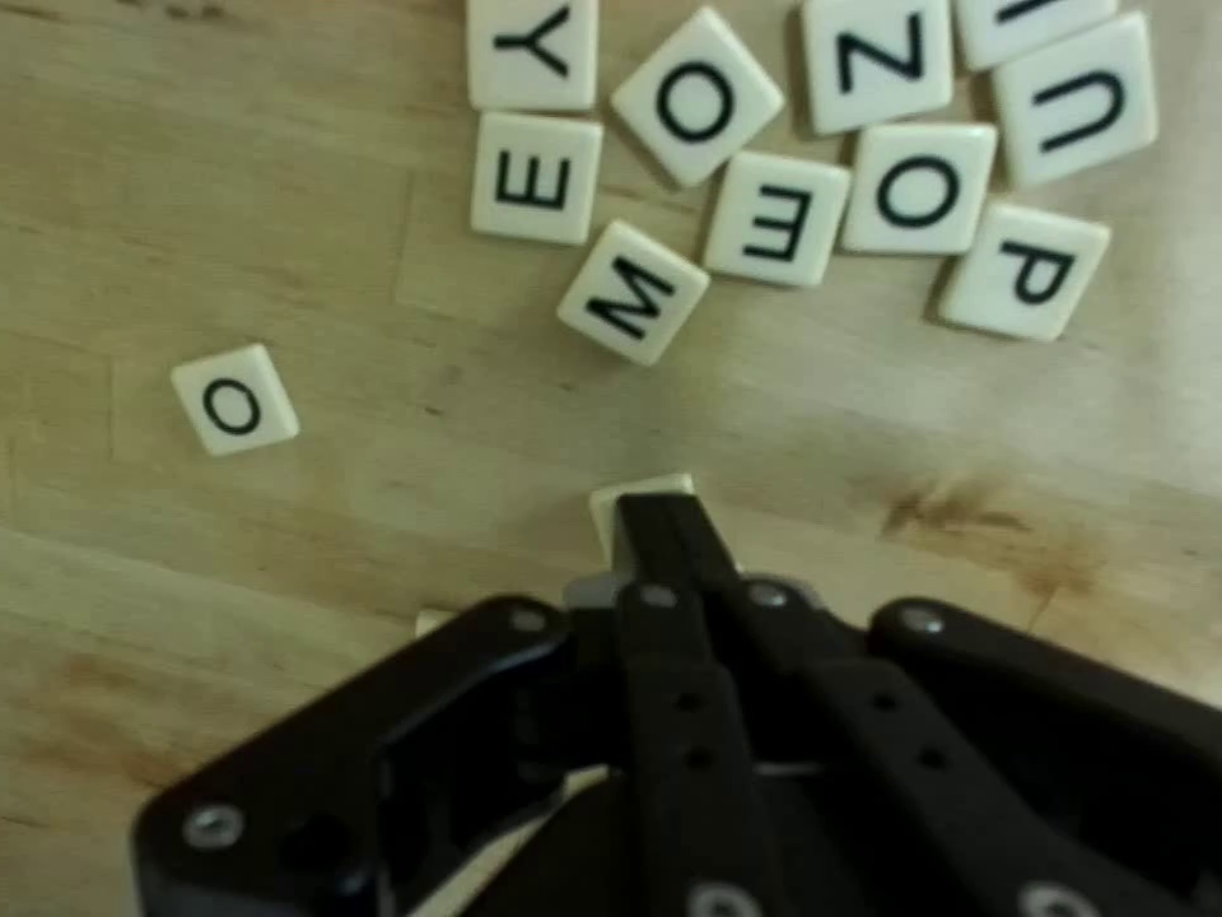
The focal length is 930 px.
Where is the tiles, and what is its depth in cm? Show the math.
Pixel: (532, 177)
Edges: (473, 171), (596, 185)
Span in the image = sqrt((596 - 473)^2 + (185 - 171)^2) = 124 px
Real span: about 1.9 cm
Depth = focal length * real span / span in the image = 930 * 1.9 / 124 = 14.2 cm
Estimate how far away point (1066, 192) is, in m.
0.140
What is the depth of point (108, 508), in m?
0.193
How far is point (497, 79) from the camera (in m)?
0.139
